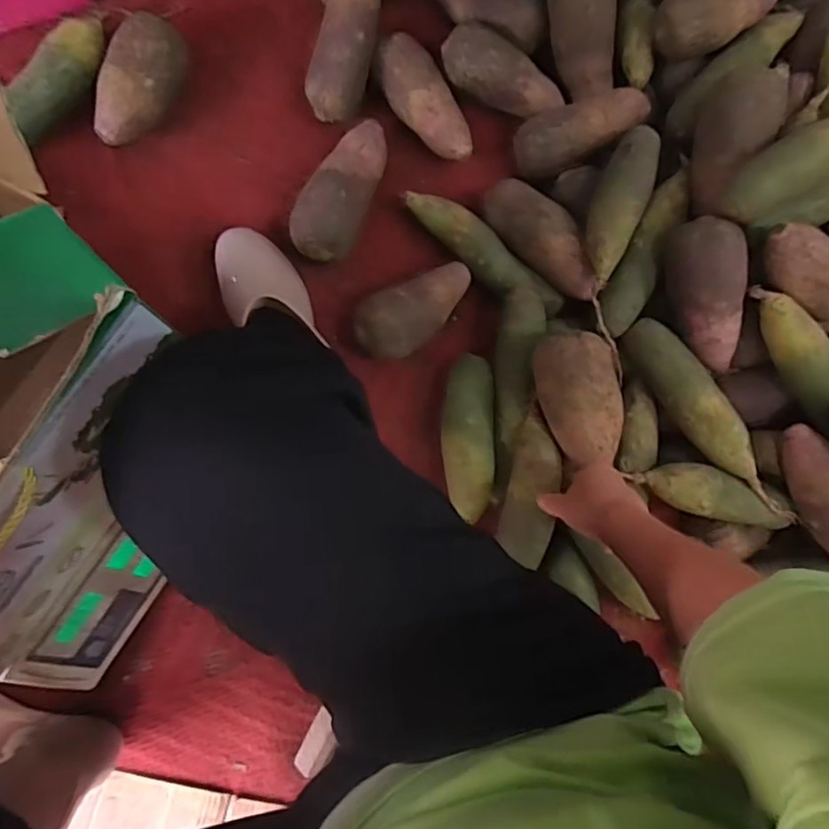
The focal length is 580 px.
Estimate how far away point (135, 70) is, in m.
0.593
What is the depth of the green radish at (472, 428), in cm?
67.4
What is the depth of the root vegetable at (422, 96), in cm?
68.5
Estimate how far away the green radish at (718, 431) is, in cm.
65.5
